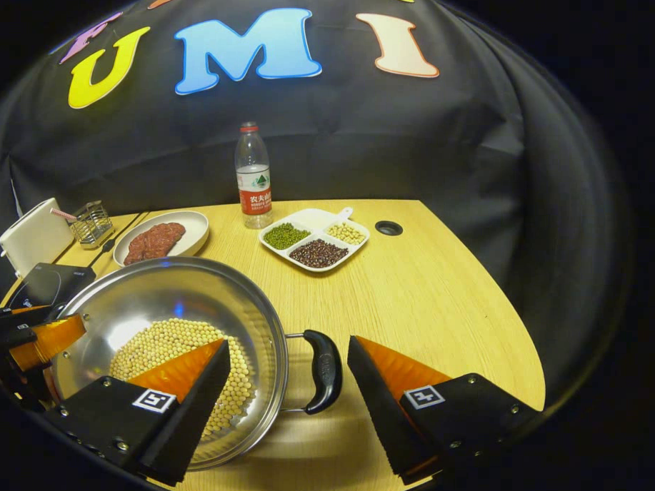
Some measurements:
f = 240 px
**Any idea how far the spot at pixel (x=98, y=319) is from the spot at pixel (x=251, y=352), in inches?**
Around 7.8in, point to point.

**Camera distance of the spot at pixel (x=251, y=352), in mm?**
That's 193mm.

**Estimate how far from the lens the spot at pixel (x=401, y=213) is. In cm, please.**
It's about 49.9cm away.

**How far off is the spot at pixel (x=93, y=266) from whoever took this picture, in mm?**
About 275mm.

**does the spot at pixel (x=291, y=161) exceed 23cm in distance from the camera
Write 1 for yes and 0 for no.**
1

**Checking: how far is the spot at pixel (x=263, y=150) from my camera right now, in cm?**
I'd estimate 36.2cm.

